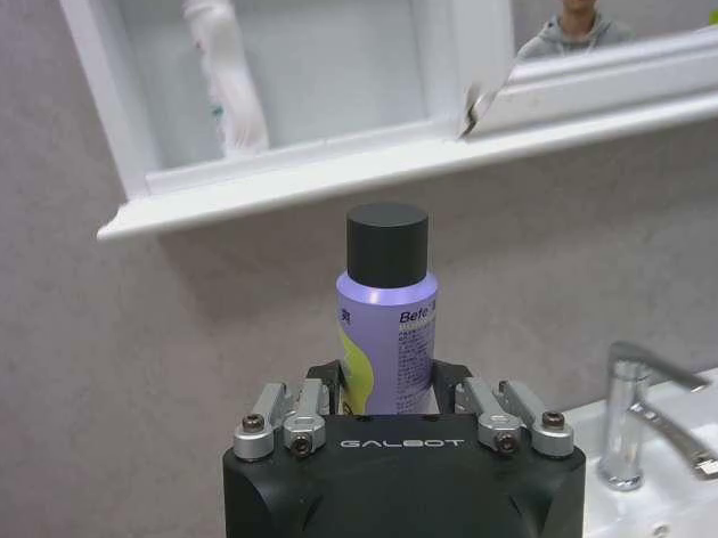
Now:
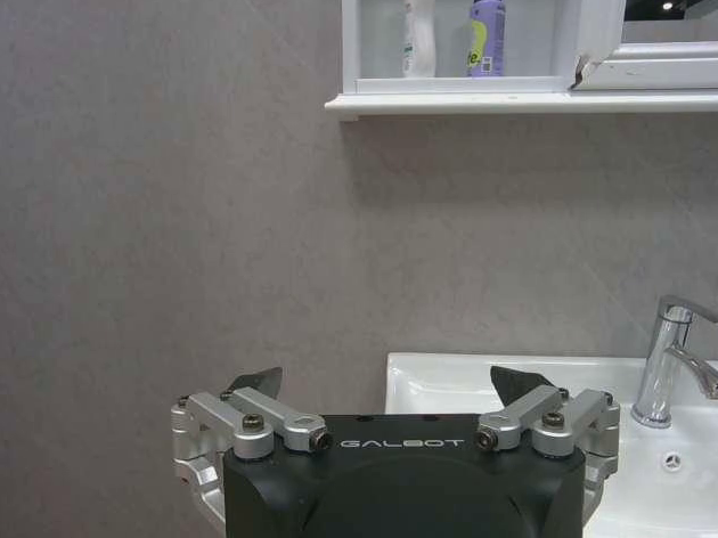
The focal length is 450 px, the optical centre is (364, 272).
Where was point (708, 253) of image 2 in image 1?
[637, 274]
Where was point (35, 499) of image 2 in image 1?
out of view
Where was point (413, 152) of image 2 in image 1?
[267, 238]
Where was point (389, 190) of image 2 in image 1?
[248, 295]
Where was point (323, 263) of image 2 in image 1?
[183, 410]
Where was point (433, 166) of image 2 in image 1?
[300, 251]
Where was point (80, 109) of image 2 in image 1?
out of view
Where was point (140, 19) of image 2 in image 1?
out of view
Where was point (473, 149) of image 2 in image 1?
[348, 217]
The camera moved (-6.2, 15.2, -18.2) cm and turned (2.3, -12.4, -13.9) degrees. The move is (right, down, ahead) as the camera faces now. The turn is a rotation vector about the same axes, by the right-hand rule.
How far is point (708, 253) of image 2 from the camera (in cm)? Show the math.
Match in image 1: (637, 274)
Lens distortion: small
Corrected for the turn = (637, 274) rotated by (-2.3, 12.4, 13.9) degrees = (781, 385)
Shift in y = 385 - 253 = 132 px
Pixels from centre = 385 - 272 = 113 px
Depth = (focal length * move down - pixels from centre * move ahead) / shift = (450 * 15.2 - 113 * (-18.2)) / 132 = (6840 - (-2056.6)) / 132 = 8896.6 / 132 = 67.4 cm
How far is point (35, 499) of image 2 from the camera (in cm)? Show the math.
Match in image 1: out of view, so can't triangulate
Depth ~ 89.5 cm
